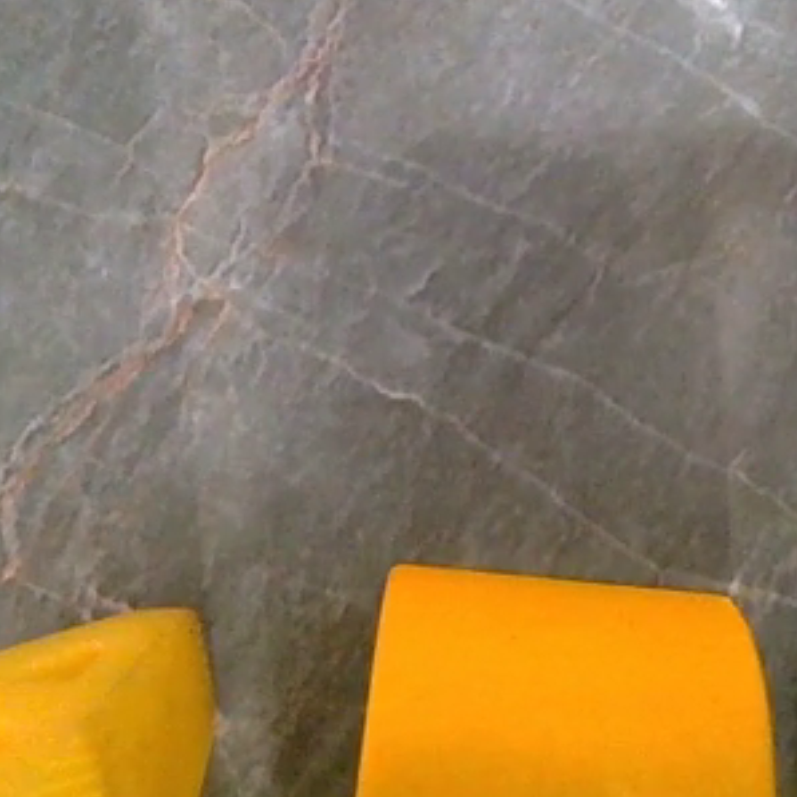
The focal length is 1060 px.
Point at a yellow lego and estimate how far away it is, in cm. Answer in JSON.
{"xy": [560, 795], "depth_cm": 7.8}
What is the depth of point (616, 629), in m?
0.088
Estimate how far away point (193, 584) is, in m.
0.094
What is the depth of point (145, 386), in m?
0.093
